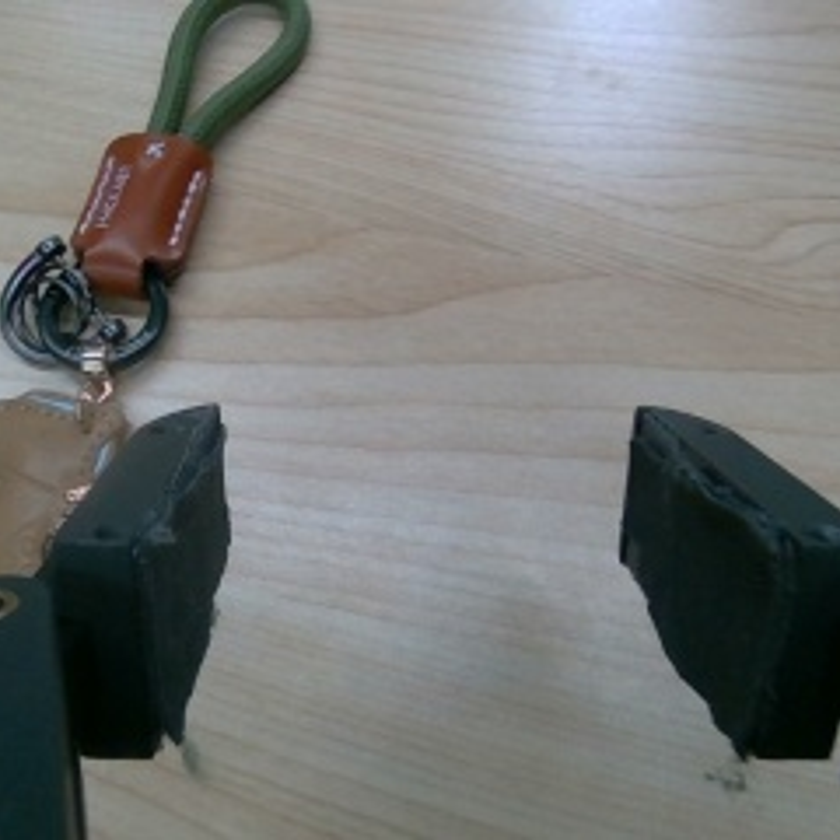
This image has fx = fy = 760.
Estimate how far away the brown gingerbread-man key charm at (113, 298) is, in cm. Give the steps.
Real size ≈ 3.2 cm
Edge pixels: (30, 259), (166, 323)
Apparent size = √((166 - 30)² + (323 - 259)²) = 150 px
Depth = focal length × real size / apparent size = 760 × 3.2 / 150 = 16.2 cm
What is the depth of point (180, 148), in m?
0.171
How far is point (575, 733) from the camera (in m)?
0.129
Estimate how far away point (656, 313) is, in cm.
16.5
